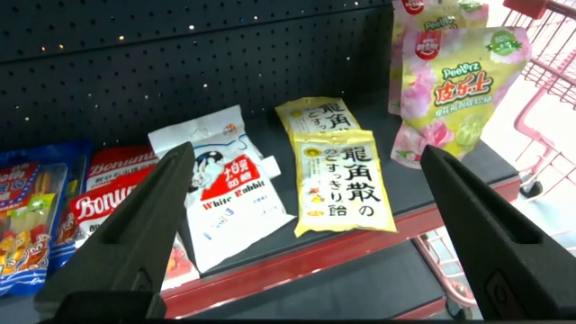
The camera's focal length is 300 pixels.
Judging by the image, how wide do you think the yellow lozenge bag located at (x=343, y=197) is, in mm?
Around 121 mm.
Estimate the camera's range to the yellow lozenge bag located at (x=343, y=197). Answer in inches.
Around 15.9 in.
